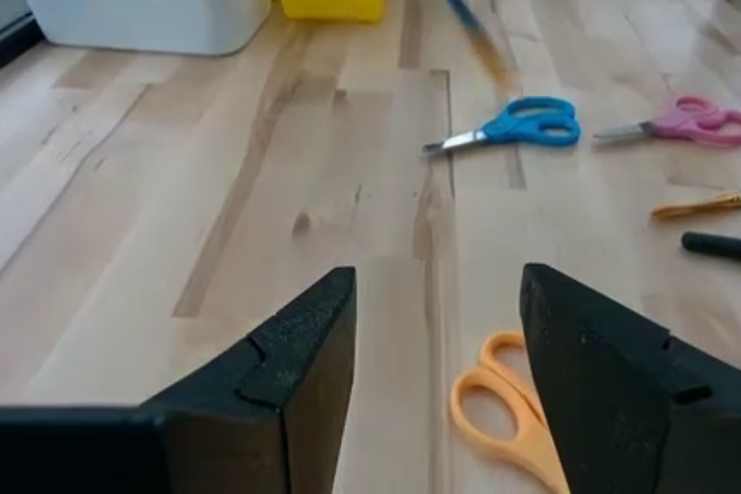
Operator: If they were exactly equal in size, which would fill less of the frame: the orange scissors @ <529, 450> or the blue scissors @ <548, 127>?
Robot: the blue scissors
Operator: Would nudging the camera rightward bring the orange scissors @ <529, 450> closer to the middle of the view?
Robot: yes
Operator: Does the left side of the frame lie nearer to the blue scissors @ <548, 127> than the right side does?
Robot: no
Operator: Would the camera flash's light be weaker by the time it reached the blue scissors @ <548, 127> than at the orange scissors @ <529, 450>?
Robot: yes
